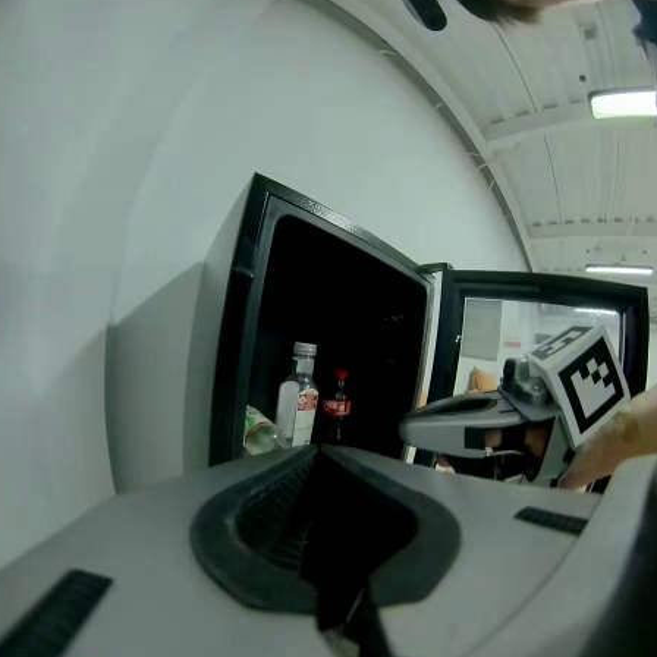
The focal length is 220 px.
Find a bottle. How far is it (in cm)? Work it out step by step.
Position in the image: (298, 398)
Edges: (279, 391), (317, 396)
Size in the image = sqrt((317 - 279)^2 + (396 - 391)^2) = 38 px
True size ≈ 6.7 cm
Distance = focal length * true size / size in the image = 220 * 6.7 / 38 = 38.8 cm
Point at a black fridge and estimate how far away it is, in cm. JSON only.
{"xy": [365, 335], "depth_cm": 45.3}
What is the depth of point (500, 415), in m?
0.142
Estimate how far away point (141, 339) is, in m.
0.428
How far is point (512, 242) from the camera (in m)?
2.296
